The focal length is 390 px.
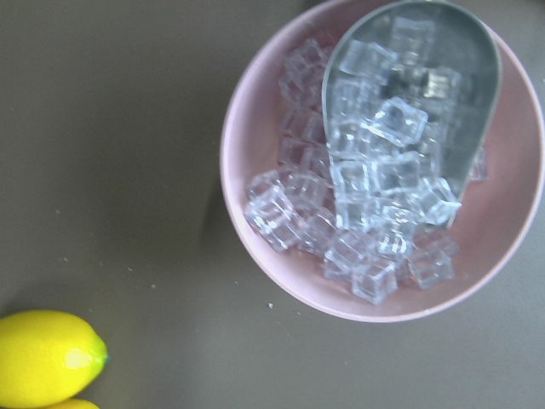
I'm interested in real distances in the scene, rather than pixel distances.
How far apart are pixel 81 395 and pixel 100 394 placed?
0.015 metres

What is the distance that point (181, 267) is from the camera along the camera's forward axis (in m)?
0.328

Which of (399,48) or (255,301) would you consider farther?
(255,301)

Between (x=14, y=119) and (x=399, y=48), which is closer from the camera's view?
(x=399, y=48)

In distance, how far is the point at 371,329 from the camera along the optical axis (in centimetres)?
34.3

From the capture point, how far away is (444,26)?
0.757ft

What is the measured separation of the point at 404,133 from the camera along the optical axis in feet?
0.793

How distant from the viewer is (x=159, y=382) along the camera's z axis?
0.332m

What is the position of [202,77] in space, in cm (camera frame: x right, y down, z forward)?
(-5.8, -10.2, 32.1)

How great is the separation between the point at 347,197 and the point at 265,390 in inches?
7.69

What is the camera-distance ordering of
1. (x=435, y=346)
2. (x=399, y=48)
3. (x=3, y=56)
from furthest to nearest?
1. (x=435, y=346)
2. (x=3, y=56)
3. (x=399, y=48)

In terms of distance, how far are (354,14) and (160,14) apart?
163 mm

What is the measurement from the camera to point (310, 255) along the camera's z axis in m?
0.300

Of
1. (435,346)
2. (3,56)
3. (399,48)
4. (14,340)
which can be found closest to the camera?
(399,48)

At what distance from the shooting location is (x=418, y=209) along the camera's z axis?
0.817 ft

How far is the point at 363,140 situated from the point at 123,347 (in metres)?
0.255

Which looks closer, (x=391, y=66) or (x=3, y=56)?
(x=391, y=66)

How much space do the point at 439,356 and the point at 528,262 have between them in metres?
0.115

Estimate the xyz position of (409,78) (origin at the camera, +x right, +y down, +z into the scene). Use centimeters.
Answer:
(8.4, -7.7, 24.5)

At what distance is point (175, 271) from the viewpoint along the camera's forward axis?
0.328m

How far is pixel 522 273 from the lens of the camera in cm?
35.0

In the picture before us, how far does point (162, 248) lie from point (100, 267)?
0.171 feet

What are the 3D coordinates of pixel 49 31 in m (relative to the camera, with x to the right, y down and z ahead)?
(-0.177, -0.136, 0.311)
